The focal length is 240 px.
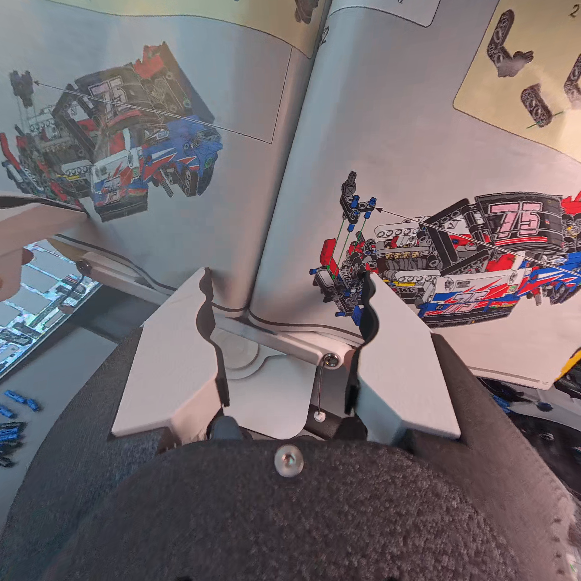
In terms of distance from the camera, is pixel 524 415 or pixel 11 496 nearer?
pixel 11 496

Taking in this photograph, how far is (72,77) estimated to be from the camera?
0.142 metres

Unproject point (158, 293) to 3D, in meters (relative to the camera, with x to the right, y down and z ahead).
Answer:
(-0.093, 0.002, 0.171)

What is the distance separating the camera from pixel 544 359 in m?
0.173

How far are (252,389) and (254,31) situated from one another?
307 millimetres

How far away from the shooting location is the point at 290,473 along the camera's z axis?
1.91 inches

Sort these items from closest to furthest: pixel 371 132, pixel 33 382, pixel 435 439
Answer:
pixel 435 439, pixel 371 132, pixel 33 382

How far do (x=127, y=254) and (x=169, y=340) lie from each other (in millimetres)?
123

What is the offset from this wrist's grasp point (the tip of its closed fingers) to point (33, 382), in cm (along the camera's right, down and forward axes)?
(-28.0, 11.4, 11.3)

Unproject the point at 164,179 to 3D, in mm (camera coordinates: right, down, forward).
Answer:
(-75, -66, 145)

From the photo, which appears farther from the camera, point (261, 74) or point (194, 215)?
point (194, 215)

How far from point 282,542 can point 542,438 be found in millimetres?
396

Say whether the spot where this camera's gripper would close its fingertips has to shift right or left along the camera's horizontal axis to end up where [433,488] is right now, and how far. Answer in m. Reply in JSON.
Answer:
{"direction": "right", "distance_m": 0.027}

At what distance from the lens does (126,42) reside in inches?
5.07

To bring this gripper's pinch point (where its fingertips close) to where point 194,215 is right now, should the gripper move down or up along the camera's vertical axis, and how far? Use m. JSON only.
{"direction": "up", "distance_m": 0.030}

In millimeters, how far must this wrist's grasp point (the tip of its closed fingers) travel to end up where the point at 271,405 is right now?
208

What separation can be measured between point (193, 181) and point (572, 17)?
0.182 metres

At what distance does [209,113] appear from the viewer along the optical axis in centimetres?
12.7

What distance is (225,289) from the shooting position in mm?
153

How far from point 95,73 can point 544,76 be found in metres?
0.225

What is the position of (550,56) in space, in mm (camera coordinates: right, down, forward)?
(111, -100, 104)

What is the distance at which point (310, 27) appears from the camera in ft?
0.365

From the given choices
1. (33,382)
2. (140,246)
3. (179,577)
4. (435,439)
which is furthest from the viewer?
(33,382)

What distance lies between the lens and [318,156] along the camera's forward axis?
0.119m

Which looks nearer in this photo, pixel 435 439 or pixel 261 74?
pixel 435 439

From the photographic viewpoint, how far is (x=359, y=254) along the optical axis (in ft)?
0.448

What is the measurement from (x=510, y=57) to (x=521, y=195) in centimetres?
6.2
